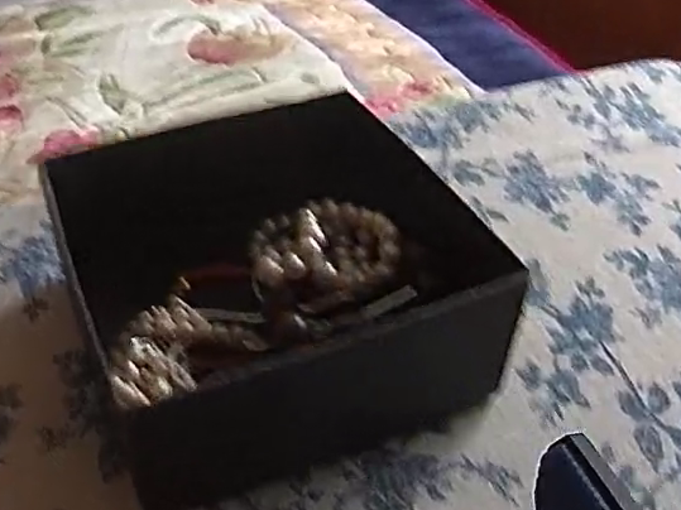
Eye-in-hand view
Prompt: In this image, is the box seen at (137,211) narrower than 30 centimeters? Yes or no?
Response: Yes.

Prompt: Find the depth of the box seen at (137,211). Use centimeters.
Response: About 30.2 centimeters.

